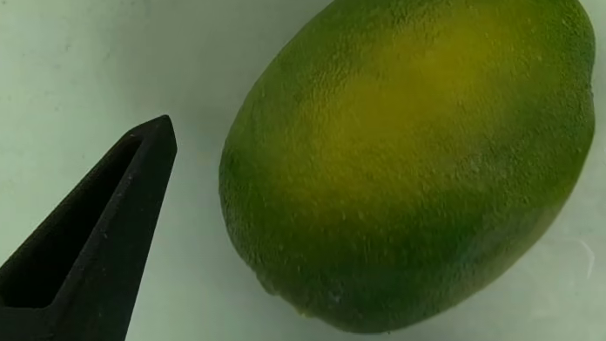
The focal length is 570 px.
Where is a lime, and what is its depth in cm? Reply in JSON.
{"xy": [408, 140], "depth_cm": 9.3}
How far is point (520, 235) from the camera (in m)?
0.102
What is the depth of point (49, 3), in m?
0.153
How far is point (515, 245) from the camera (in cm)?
10.3
